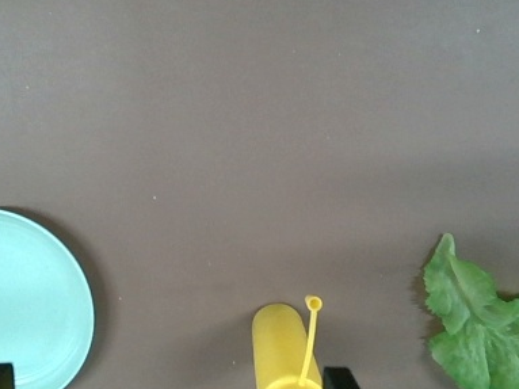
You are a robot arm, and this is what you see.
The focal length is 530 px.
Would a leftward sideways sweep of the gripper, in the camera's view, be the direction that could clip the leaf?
no
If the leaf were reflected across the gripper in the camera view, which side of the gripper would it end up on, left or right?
left
